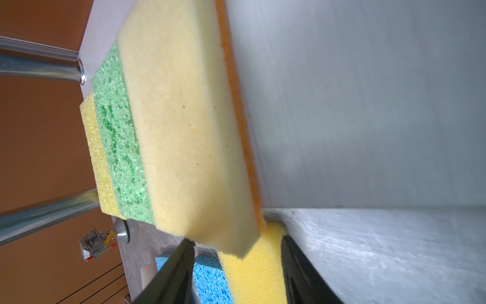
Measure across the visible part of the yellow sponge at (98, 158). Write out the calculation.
True span ≈ 12.2 cm
Opposite edges: (83, 101), (114, 215)
Span in the image = √((114 − 83)² + (215 − 101)²) = 118 px
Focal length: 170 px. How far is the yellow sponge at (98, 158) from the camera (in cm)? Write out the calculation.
Depth = focal length × true span / span in the image = 170 × 12.2 / 118 = 17.6 cm
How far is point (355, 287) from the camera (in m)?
0.121
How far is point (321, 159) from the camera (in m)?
0.061
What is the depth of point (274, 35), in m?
0.065
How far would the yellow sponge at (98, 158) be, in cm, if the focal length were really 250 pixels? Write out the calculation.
Depth = focal length × true span / span in the image = 250 × 12.2 / 118 = 25.8 cm
